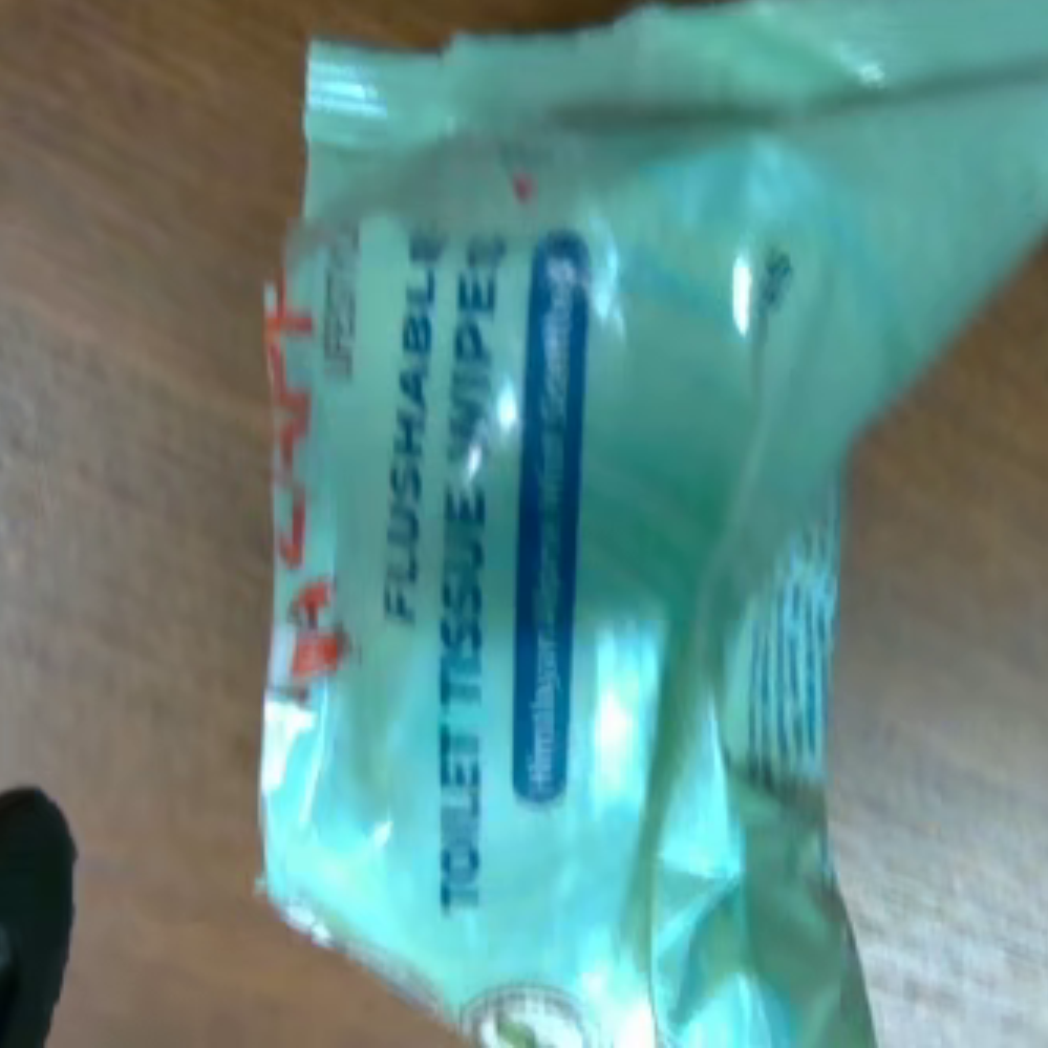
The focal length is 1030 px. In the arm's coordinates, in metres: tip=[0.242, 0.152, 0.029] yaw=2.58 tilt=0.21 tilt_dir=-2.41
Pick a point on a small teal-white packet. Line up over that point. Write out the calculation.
Small teal-white packet: at (671, 218)
Where the gripper would land: (630, 845)
Offset right in the picture ≈ 0.003 m
Offset up in the picture ≈ 0.056 m
Picture right, in the arm's axes = (cos(yaw), sin(yaw)) = (cos(2.58), sin(2.58)) = (-0.846, 0.533)
Picture up, in the arm's axes = (-sin(yaw), cos(yaw)) = (-0.533, -0.846)
Move = offset right * picture right + offset up * picture up = 0.003 * (-0.846, 0.533) + 0.056 * (-0.533, -0.846) = (-0.032, -0.046) m
Goal = tip + move = (0.242, 0.152) + (-0.032, -0.046) = (0.210, 0.106) m
Length of the move = sqrt((-0.032)^2 + (-0.046)^2) = 0.056 m
Lined up to begin with (within 0.02 m)? 0.056 >= 0.02, so no
